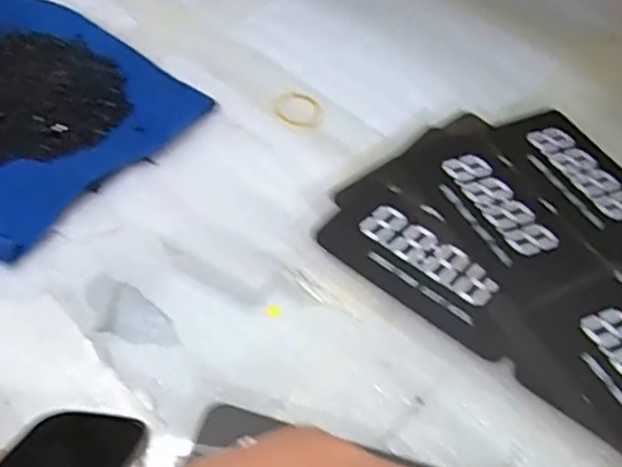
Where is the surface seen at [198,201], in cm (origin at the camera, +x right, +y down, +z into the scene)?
(-6.1, -1.7, 34.4)

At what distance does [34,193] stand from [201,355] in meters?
0.130

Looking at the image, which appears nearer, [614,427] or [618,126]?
[614,427]

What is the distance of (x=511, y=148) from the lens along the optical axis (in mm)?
389

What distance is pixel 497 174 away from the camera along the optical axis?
37.5cm

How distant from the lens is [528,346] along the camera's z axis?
308 millimetres

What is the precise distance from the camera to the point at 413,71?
42.4 centimetres

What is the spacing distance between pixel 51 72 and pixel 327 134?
16.9cm

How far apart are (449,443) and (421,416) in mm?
16

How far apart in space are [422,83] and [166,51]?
0.556ft

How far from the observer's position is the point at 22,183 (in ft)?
1.110

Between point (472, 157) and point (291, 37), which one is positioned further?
point (291, 37)

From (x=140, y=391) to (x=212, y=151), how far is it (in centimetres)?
15.0

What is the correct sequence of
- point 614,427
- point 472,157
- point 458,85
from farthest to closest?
point 458,85, point 472,157, point 614,427

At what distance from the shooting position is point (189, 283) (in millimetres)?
313

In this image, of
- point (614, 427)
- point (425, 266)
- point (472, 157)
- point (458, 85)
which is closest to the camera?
point (614, 427)

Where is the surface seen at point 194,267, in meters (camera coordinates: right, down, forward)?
(-0.058, 0.017, 0.318)

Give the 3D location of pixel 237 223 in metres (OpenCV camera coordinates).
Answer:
(-0.039, -0.005, 0.337)

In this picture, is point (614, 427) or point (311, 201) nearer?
point (614, 427)

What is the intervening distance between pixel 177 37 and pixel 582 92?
26.7 centimetres

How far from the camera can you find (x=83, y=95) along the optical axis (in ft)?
1.217

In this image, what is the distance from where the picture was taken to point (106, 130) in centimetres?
36.8

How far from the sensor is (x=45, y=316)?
11.27 inches
